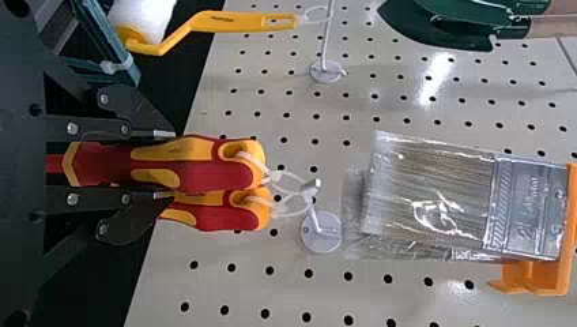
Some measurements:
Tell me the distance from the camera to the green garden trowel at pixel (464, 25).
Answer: 22.6 centimetres
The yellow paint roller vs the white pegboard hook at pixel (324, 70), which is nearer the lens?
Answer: the yellow paint roller
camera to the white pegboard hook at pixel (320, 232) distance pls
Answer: 22.6 centimetres
